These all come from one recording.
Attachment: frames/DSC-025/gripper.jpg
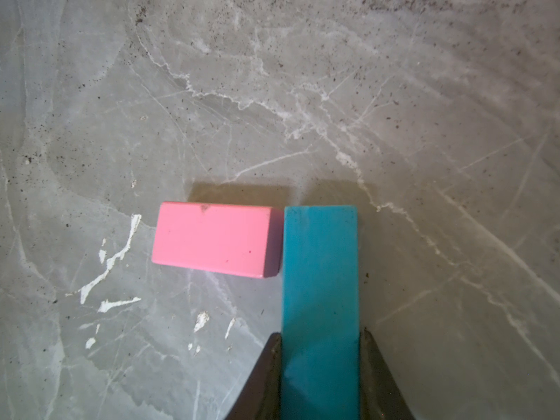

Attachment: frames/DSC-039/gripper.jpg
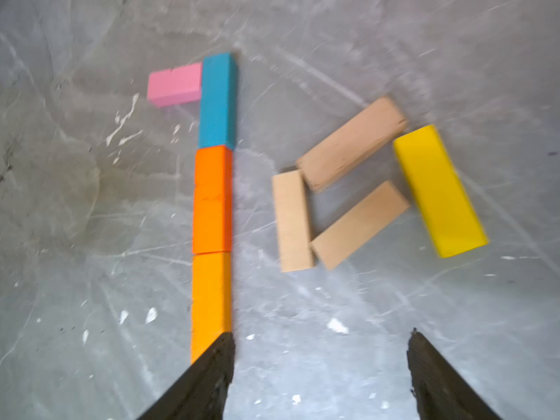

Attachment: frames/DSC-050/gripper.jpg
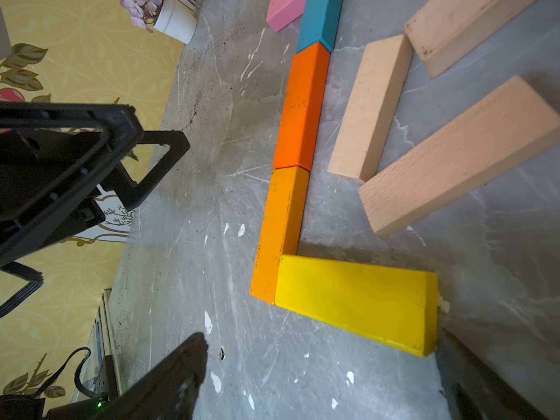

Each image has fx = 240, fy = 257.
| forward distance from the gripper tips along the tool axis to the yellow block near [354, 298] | 0.8 inches |
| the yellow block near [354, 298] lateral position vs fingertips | 0.7 inches to the right |
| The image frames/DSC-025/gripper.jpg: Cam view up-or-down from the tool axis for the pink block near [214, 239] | up |
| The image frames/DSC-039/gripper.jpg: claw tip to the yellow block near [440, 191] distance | 5.3 inches |
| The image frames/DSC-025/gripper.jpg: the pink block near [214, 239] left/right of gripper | left |
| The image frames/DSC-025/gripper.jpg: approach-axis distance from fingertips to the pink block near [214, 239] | 1.0 inches |
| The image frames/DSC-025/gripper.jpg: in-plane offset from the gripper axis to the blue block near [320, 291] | 0.0 inches to the right and 1.0 inches up |
